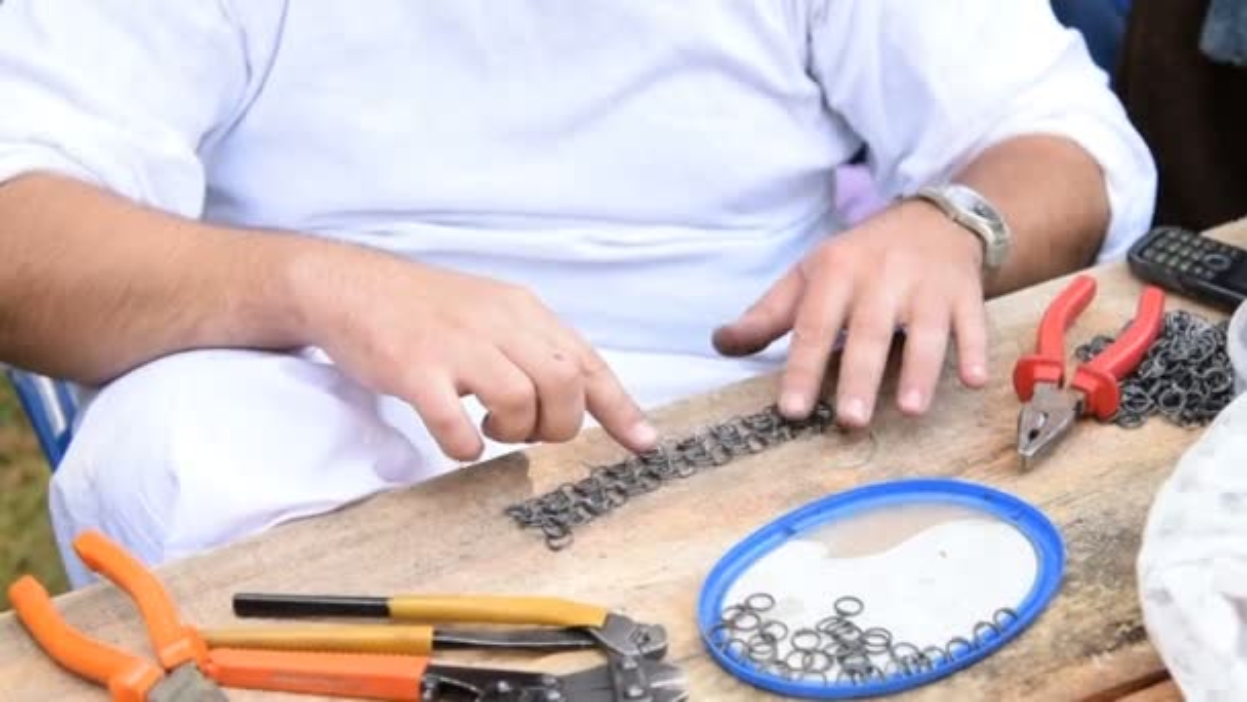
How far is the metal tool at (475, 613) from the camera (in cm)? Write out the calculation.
Edge pixels: (235, 613), (663, 629)
Physical size across the line of sight ≈ 17.0 cm
Size in the image = √((663 - 235)² + (629 - 613)²) = 428 px
Focal length ≈ 3750 px
Distance from the camera = focal length × physical size / size in the image = 3750 × 17.0 / 428 = 148.9 cm
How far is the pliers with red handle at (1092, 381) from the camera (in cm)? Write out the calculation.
Edge pixels: (1162, 290), (1023, 468)
Physical size across the line of sight ≈ 9.8 cm
Size in the image = √((1162 - 1023)² + (468 - 290)²) = 226 px
Distance from the camera = focal length × physical size / size in the image = 3750 × 9.8 / 226 = 162.6 cm
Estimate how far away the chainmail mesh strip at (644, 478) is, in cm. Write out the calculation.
Edge pixels: (530, 528), (826, 402)
Physical size across the line of sight ≈ 13.7 cm
Size in the image = √((826 - 530)² + (528 - 402)²) = 322 px
Distance from the camera = focal length × physical size / size in the image = 3750 × 13.7 / 322 = 159.5 cm
